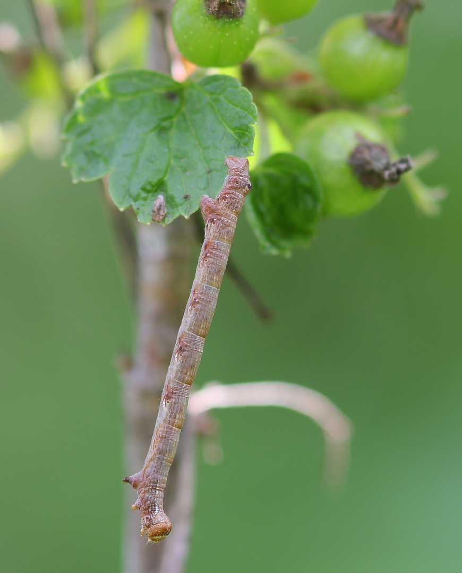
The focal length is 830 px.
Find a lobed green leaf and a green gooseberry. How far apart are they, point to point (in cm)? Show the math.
Lobed green leaf: at (159, 137), depth ≈ 7.4 cm
Green gooseberry: at (348, 161), depth ≈ 7.7 cm
Gap across the image ≈ 1.7 cm
Depth gap = 7.7 - 7.4 = 0.3 cm
Distance = √(gap across the image² + depth gap²) = √(1.7² + 0.3²) = 1.7 cm
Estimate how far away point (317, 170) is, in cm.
7.8
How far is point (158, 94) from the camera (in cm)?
7.6
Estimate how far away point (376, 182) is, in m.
0.078
